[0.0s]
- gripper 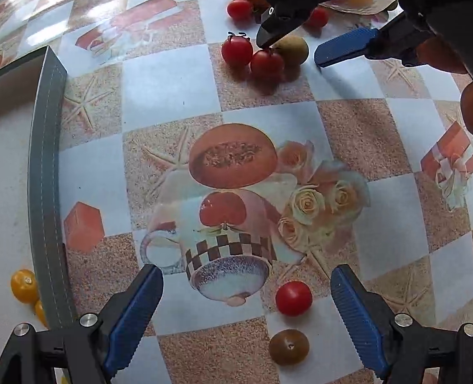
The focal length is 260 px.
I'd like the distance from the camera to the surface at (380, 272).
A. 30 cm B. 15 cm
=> B.
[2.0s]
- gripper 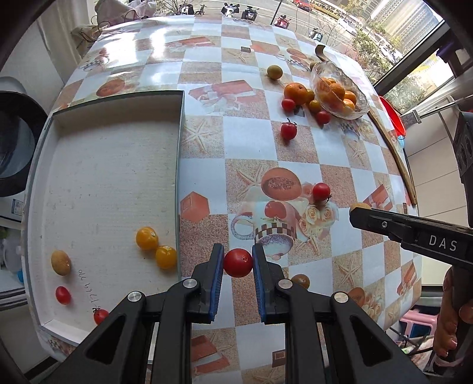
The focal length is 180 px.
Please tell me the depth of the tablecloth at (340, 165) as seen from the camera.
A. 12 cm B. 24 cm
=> B.
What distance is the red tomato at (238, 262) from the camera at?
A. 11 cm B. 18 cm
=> A.
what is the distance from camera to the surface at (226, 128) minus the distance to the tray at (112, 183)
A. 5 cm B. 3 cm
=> A.
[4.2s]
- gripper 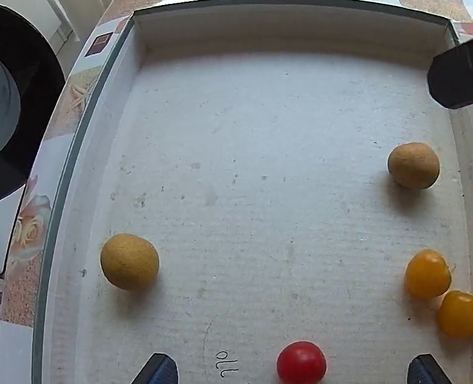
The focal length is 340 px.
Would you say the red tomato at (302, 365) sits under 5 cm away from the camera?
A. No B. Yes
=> A.
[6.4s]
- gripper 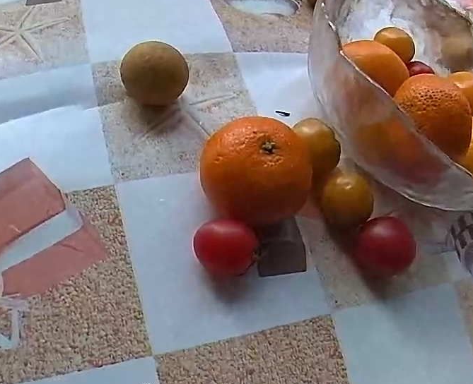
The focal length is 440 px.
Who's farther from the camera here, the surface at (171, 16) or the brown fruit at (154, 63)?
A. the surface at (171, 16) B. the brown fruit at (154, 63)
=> A.
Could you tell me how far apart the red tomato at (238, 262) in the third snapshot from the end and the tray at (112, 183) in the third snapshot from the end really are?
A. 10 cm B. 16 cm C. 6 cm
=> B.
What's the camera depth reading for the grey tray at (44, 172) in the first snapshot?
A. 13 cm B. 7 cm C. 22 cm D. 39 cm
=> A.
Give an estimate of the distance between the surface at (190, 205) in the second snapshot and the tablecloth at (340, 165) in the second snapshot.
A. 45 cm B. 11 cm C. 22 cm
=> C.
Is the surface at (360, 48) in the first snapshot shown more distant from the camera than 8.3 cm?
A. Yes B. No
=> A.
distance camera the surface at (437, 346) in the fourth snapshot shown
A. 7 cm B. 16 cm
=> B.
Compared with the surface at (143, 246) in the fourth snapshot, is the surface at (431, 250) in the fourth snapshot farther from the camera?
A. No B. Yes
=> B.
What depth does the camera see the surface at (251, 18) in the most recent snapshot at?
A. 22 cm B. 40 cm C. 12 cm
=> A.
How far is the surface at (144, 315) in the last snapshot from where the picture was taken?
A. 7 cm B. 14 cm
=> B.
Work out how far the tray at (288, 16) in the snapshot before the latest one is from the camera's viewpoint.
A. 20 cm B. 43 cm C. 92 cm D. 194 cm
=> A.
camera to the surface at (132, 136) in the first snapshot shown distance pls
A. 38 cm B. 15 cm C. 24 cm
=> B.
